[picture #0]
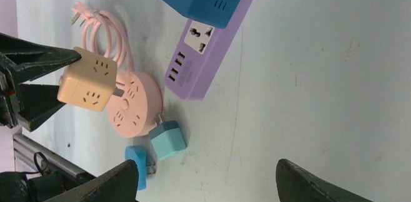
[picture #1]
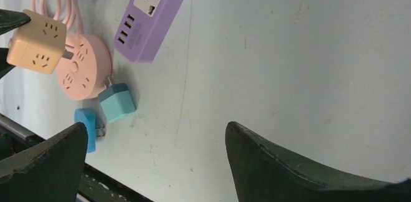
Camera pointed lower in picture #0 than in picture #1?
no
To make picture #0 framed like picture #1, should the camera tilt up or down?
down
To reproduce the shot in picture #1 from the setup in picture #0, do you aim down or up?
down
